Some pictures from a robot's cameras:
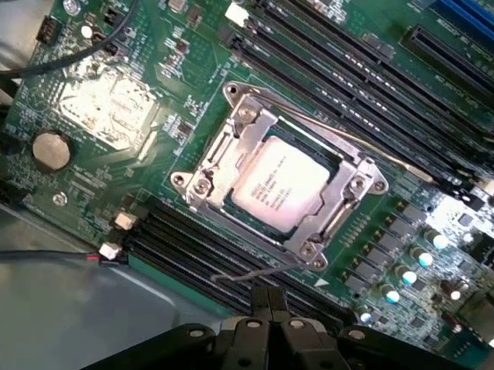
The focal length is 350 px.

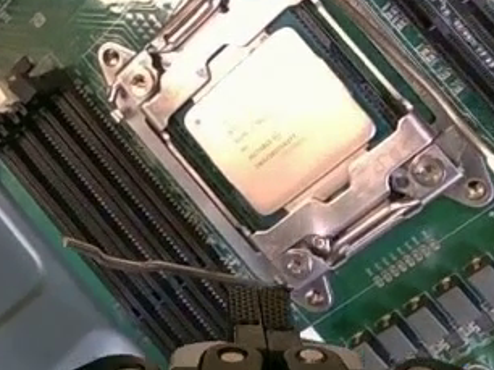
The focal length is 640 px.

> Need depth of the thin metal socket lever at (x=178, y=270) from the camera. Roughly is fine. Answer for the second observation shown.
196mm or so.
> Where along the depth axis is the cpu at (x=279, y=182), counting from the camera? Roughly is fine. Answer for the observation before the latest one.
Somewhere near 182mm.
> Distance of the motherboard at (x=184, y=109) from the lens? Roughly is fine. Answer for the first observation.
Looks like 180mm.
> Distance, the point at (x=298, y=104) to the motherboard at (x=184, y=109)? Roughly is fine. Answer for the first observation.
Estimated: 59mm.
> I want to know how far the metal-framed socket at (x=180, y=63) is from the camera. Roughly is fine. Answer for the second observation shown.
Roughly 173mm from the viewpoint.
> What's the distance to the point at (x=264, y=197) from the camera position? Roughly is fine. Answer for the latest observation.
I'd estimate 176mm.
